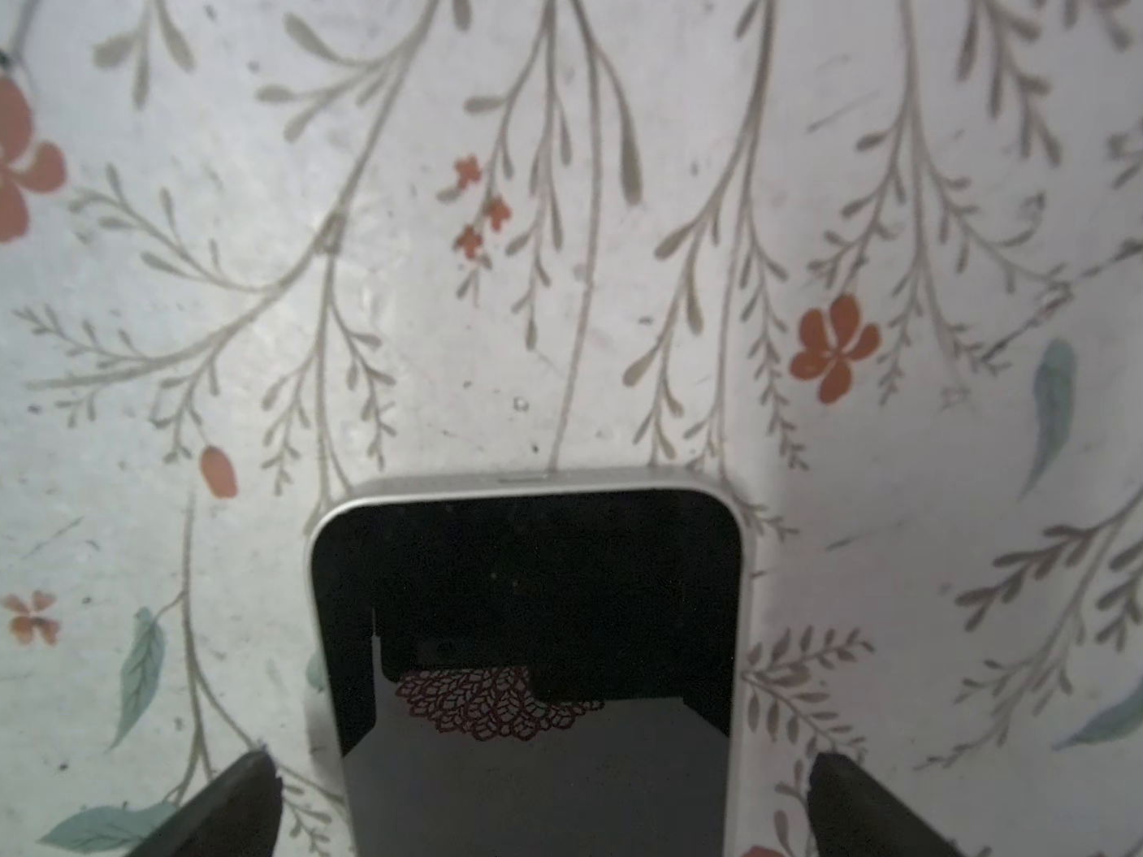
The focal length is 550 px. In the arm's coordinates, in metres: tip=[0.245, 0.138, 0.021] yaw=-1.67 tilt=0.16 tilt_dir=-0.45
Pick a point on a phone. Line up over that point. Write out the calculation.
Phone: pixel (532, 674)
Where the gripper would land: (547, 737)
Offset right in the image ≈ -0.002 m
Offset up in the image ≈ 0.014 m
Image right, in the arm's axes = (cos(yaw), sin(yaw)) = (cos(-1.67), sin(-1.67)) = (-0.099, -0.995)
Image up, in the arm's axes = (-sin(yaw), cos(yaw)) = (0.995, -0.099)
Move = offset right × image right + offset up × image up = -0.002 × (-0.099, -0.995) + 0.014 × (0.995, -0.099) = (0.014, 0.001) m
New position = tip + move = (0.245, 0.138) + (0.014, 0.001) = (0.259, 0.139) m
Length of the move = √(0.014² + 0.001²) = 0.014 m
Lined up before moving (within 0.02 m)? 0.014 < 0.02, so yes
